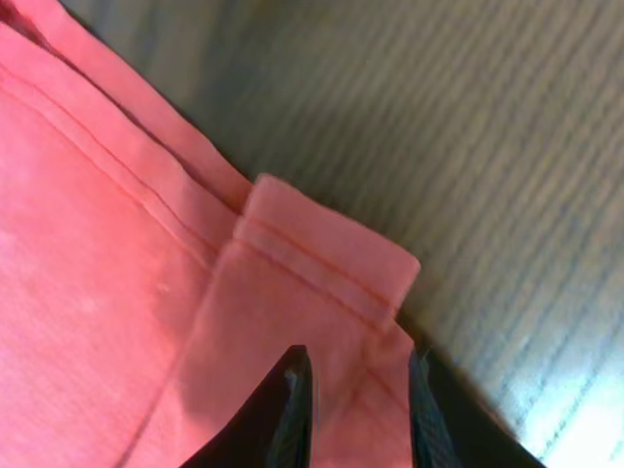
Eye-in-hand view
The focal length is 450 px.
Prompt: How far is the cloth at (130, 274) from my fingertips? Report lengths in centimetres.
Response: About 8.6 cm.

